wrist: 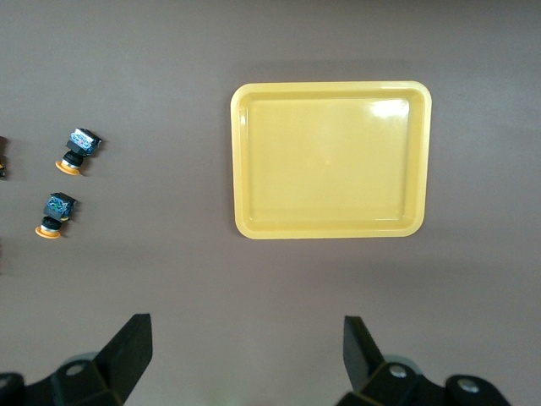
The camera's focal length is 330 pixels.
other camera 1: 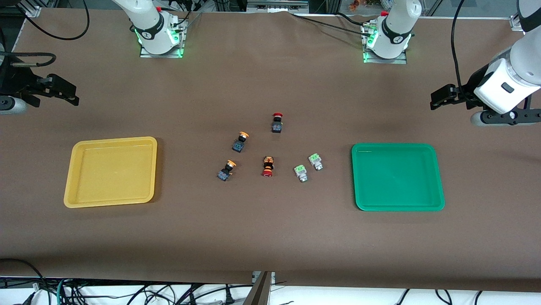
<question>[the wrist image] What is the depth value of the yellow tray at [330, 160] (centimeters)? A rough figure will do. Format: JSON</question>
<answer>{"estimate_cm": 58}</answer>
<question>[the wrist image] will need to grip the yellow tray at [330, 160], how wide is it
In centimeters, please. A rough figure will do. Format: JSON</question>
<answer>{"estimate_cm": 33}</answer>
